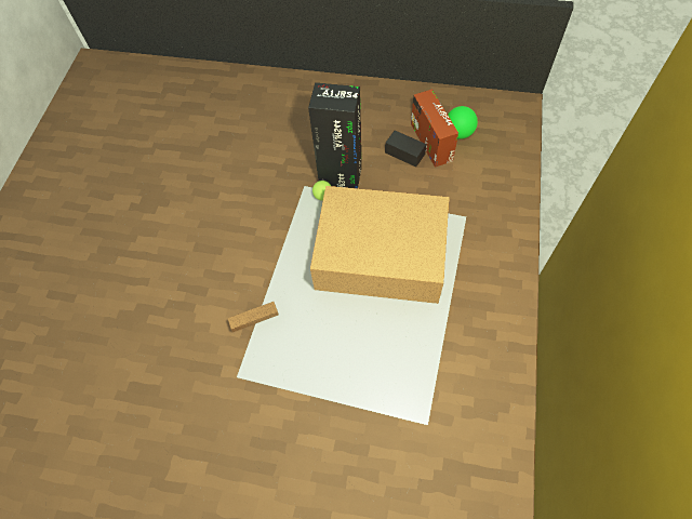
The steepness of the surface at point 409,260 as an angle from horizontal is 0 deg.
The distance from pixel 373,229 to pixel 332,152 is 17.3 cm.
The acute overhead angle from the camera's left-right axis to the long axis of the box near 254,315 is 22 deg.
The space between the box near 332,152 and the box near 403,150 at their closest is 6.1 cm.
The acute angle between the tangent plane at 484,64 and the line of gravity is 0 deg.
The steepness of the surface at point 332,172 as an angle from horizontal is 90 deg.
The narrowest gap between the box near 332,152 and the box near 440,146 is 14.1 cm.
